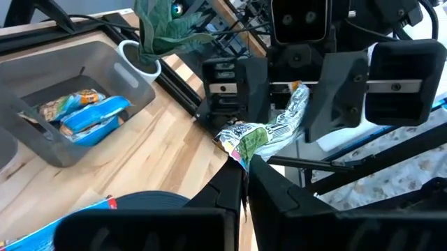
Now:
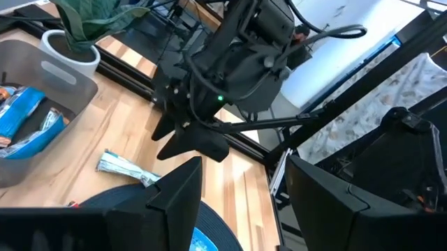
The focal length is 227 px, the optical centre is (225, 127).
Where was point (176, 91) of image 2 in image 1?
moved
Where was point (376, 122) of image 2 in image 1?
[409, 186]
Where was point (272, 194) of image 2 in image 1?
hidden
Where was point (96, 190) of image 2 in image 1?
[131, 189]
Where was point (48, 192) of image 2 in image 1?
[92, 181]
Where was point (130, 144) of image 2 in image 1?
[167, 153]
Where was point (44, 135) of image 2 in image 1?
[102, 129]
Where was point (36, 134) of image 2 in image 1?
[96, 127]
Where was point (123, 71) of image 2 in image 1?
[175, 83]
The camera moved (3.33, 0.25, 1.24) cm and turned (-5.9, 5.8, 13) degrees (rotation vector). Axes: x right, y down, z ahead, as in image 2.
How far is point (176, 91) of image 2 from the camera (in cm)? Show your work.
Match in image 1: it moved, so can't triangulate
Depth ≈ 29.3 cm
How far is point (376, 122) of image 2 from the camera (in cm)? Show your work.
Match in image 1: (409, 186)
Lens distortion: small
With the camera's turn undone = (409, 186) rotated by (5.9, -5.8, -13) degrees = (377, 122)
Disparity in x = 377 - 376 = 1 px, too small to triangulate
Depth ≈ 232.2 cm
